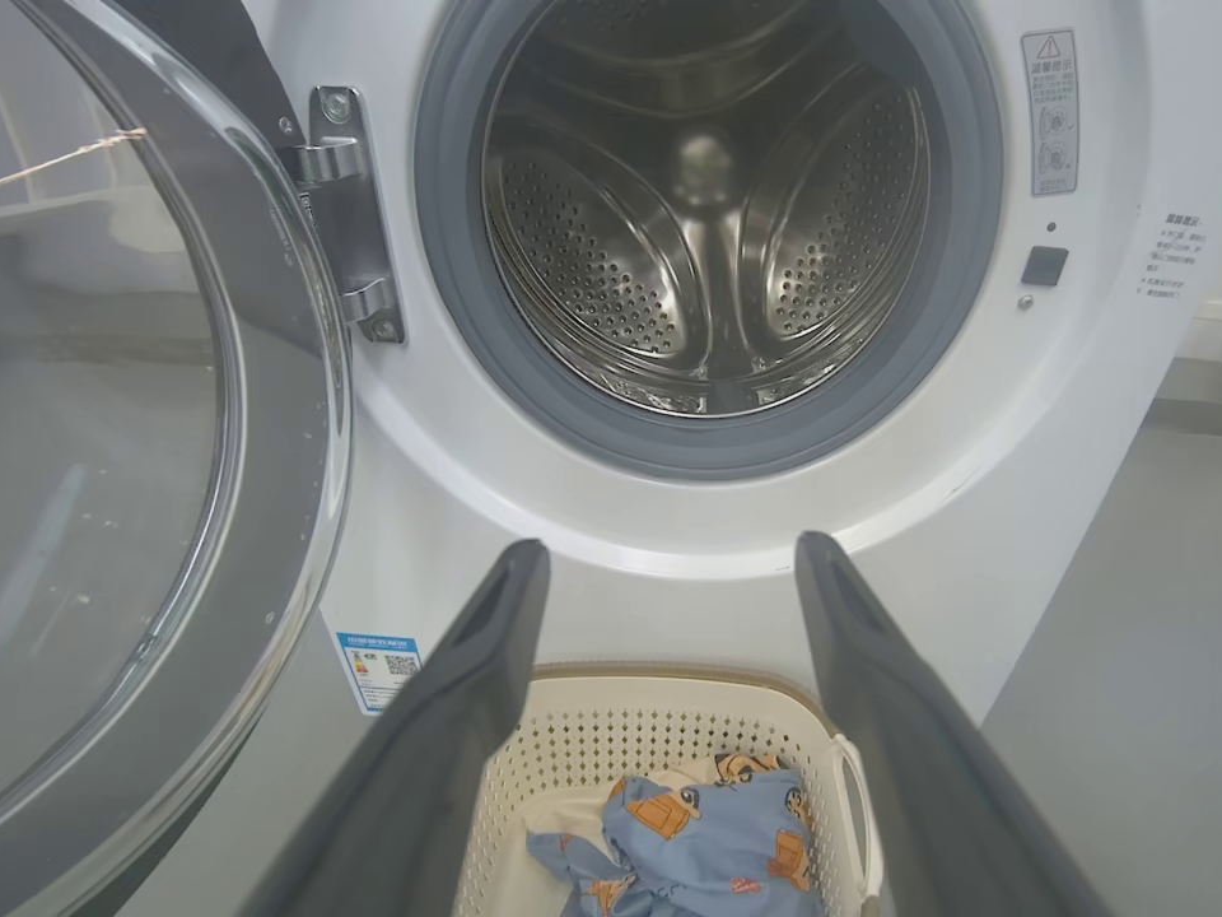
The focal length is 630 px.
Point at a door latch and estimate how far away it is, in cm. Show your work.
Position in the image: (329, 163)
Opposite edges: (314, 88), (358, 326)
Size in the image = sqrt((358 - 314)**2 + (326 - 88)**2) = 242 px
Physical size ~ 12.1 cm
Distance from the camera = focal length * physical size / size in the image = 630 * 12.1 / 242 = 31.5 cm
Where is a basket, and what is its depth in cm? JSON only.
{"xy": [606, 727], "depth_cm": 50.3}
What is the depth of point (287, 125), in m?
0.282
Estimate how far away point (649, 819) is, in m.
0.394
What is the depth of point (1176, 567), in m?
0.837
